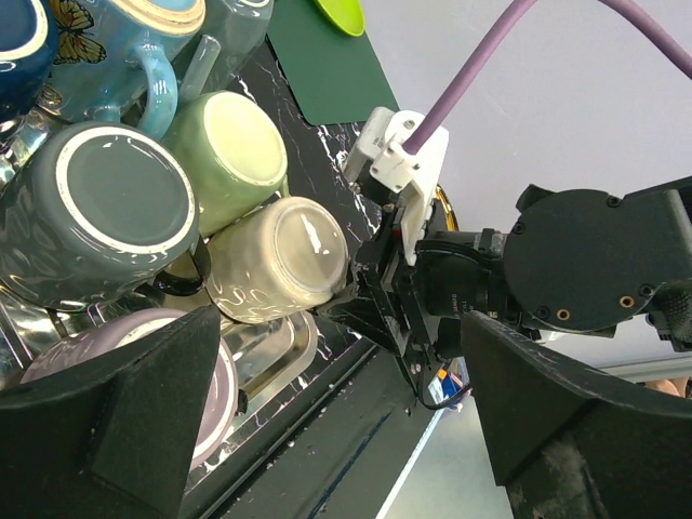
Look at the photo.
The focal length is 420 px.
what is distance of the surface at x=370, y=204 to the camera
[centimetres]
roughly 58.0 centimetres
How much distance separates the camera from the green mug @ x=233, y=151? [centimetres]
roughly 28.0 centimetres
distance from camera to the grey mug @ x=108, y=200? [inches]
roughly 8.1 inches
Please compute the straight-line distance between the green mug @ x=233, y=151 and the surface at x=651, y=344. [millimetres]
roughly 774 millimetres
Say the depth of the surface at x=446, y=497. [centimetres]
roughly 50.9 centimetres
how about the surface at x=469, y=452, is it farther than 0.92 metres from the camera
no
